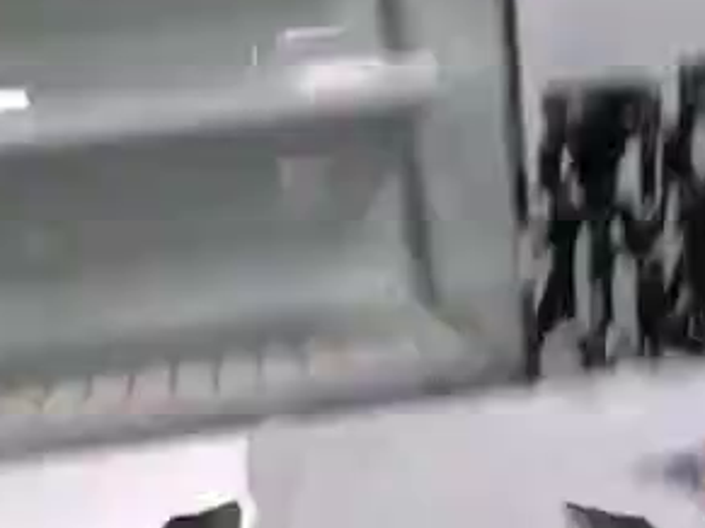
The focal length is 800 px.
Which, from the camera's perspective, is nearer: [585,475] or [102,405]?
[585,475]

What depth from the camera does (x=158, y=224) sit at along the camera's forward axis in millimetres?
1344

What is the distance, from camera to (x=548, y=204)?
1361 millimetres

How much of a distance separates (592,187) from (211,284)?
64.1 cm

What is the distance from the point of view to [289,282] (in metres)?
1.394

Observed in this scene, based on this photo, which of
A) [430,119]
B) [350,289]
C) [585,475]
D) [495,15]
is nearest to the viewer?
[585,475]

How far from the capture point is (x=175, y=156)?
52.71 inches

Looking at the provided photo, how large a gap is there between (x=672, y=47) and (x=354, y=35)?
0.757 m

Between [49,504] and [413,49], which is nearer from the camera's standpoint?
[49,504]

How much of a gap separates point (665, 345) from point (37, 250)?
39.25 inches

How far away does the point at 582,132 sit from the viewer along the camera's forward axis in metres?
1.214

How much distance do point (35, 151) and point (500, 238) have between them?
76.7 centimetres

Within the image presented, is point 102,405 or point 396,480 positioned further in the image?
point 102,405

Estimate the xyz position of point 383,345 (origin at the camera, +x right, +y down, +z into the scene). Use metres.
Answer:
(0.045, 0.118, 1.144)

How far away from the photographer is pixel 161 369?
45.26 inches

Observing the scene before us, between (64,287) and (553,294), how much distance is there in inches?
32.34

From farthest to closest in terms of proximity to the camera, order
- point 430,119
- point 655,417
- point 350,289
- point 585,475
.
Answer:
point 350,289, point 430,119, point 655,417, point 585,475

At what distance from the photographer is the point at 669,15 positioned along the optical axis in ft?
5.672

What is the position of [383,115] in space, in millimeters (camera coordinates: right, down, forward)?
(53, -249, 1377)

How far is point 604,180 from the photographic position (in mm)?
1223

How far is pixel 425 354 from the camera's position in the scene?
107.5 centimetres

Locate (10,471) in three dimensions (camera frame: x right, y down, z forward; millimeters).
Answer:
(-282, 171, 647)

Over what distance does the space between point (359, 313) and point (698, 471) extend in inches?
33.21
